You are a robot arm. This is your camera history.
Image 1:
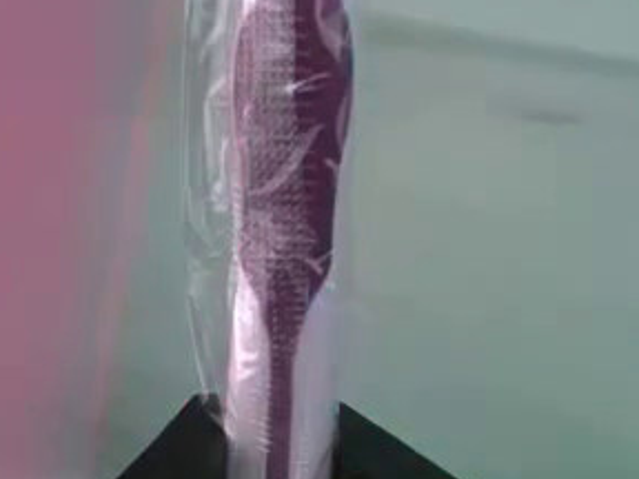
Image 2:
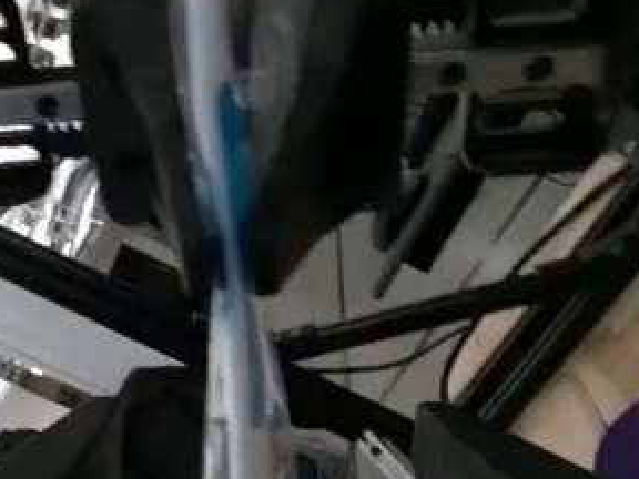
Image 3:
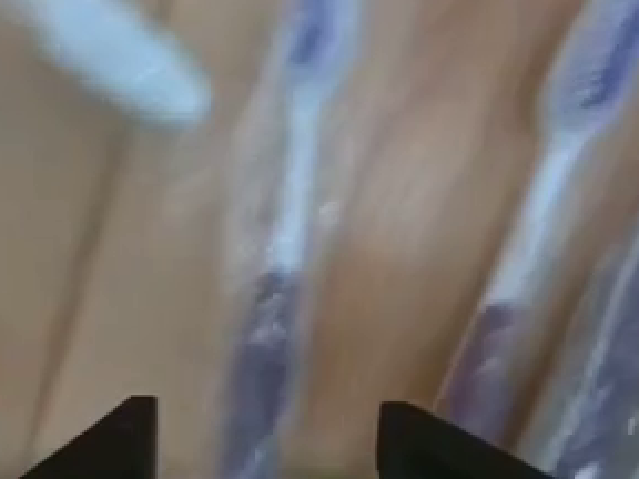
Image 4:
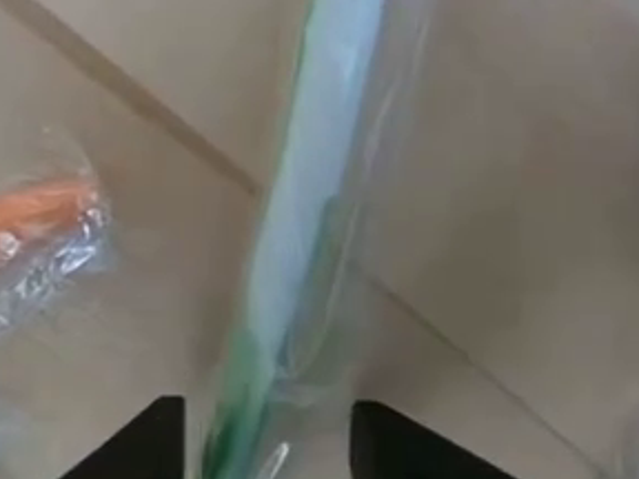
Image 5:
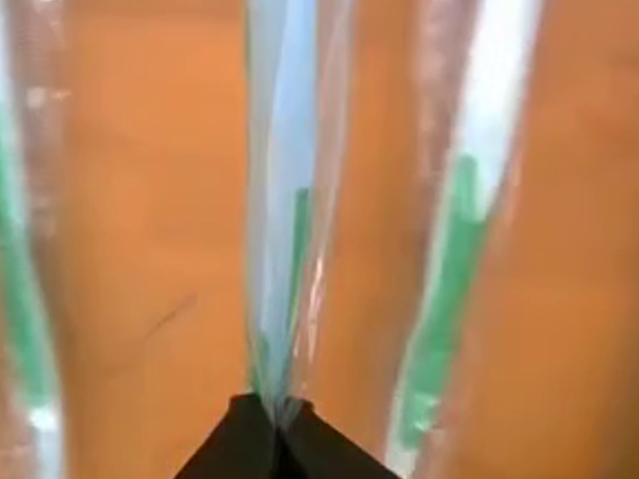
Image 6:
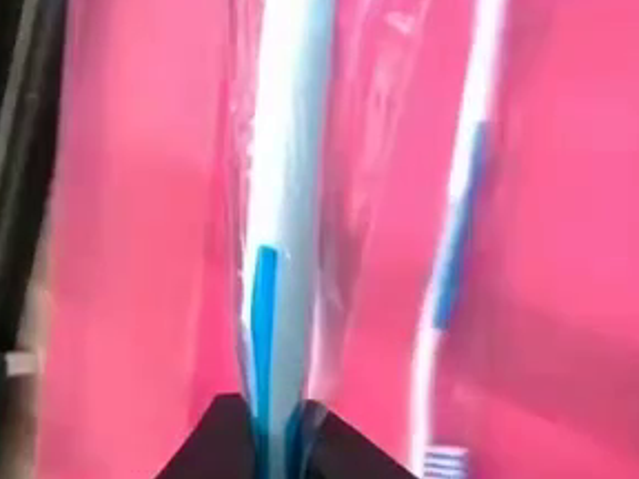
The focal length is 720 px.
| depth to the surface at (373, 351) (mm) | 238 |
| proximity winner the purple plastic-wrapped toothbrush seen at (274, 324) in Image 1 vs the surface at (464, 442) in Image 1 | purple plastic-wrapped toothbrush seen at (274, 324) in Image 1 |
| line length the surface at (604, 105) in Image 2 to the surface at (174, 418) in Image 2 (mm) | 2029 |
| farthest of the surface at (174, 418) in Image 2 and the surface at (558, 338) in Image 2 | surface at (174, 418) in Image 2 |
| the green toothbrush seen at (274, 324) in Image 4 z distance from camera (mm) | 103 |
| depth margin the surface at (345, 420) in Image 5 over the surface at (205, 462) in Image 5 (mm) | 72 |
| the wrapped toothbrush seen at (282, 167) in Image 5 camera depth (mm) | 143 |
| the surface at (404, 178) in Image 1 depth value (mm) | 154 |
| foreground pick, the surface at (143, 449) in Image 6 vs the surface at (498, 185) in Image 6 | surface at (498, 185) in Image 6 |
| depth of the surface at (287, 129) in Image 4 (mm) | 97 |
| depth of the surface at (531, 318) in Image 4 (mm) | 104 |
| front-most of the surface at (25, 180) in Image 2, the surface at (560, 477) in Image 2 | surface at (560, 477) in Image 2 |
